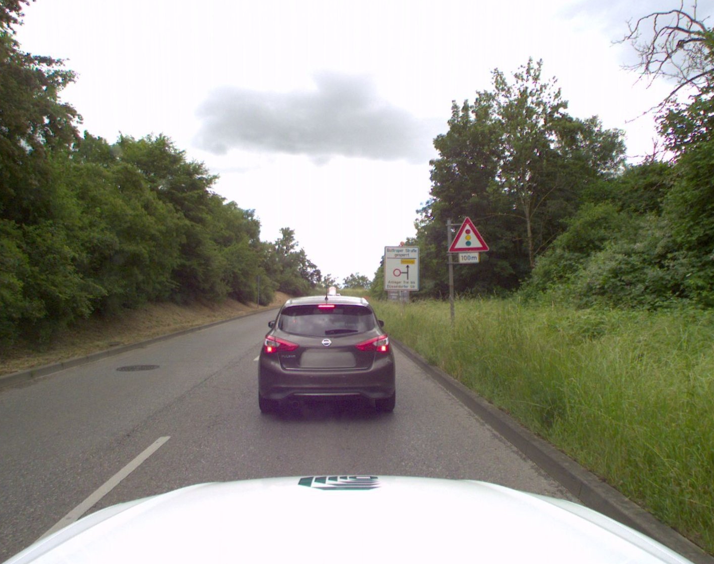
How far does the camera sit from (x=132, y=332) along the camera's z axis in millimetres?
16397

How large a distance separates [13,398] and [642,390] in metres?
7.88

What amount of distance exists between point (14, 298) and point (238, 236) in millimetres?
29881

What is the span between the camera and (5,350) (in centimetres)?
1031

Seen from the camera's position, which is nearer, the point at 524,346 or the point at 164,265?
the point at 524,346

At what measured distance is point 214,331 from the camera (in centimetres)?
1920

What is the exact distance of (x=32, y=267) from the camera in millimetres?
10852

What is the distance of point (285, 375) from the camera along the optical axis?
586 centimetres

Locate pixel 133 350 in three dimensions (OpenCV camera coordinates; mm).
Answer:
(-5985, 1801, 12621)

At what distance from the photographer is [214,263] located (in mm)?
28321

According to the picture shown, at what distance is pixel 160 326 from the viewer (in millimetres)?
19431

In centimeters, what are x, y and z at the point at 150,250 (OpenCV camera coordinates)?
(-695, -102, 1595)

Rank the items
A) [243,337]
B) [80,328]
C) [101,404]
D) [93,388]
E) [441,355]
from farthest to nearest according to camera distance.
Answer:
[243,337]
[80,328]
[441,355]
[93,388]
[101,404]

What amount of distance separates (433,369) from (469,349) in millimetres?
1080

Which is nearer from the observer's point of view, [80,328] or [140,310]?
[80,328]

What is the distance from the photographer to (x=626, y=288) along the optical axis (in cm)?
1475

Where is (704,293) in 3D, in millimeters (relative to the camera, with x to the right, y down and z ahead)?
(8206, 269, 12051)

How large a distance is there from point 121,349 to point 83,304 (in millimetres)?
1453

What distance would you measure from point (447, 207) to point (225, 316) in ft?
50.8

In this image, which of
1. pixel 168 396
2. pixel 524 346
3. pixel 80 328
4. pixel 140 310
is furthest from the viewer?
pixel 140 310

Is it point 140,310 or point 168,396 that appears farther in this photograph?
point 140,310

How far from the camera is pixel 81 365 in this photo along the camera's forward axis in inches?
394

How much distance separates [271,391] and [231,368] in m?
4.43
